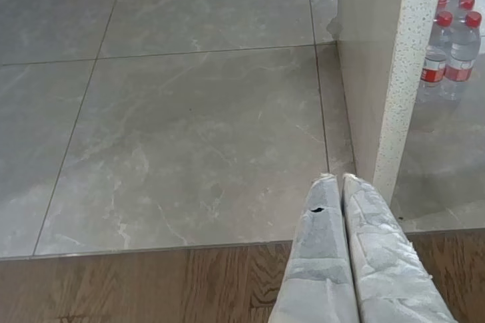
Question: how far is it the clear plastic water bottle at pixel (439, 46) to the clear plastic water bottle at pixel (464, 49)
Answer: 6.4 cm

